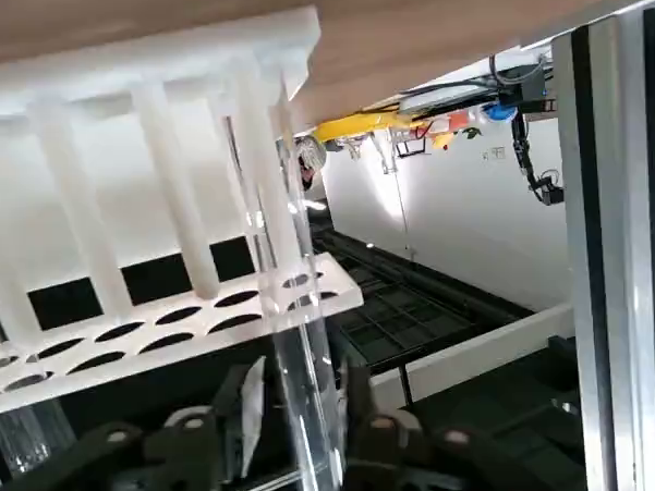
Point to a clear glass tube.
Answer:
(301, 343)

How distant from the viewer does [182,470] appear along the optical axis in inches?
3.19

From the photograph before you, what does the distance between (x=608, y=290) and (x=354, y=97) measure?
0.258 meters

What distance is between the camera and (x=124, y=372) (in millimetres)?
148

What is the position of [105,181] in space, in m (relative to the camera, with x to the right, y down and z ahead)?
(-0.088, -0.025, 0.165)

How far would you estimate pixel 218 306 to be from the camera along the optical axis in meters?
0.199

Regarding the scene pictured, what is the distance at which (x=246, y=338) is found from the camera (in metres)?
0.153

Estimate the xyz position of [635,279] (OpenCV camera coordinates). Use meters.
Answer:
(0.162, 0.018, 0.222)

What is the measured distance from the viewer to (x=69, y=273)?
172 millimetres

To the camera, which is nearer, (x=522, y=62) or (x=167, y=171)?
(x=167, y=171)

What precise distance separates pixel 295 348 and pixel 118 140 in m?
0.106

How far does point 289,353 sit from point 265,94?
0.273 feet

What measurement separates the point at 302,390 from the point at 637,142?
0.655ft

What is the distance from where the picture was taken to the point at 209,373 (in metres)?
1.400

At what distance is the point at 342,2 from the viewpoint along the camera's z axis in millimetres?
121

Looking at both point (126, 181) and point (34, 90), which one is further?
point (126, 181)

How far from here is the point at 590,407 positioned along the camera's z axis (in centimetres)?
26.6

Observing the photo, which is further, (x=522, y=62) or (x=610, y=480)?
(x=522, y=62)
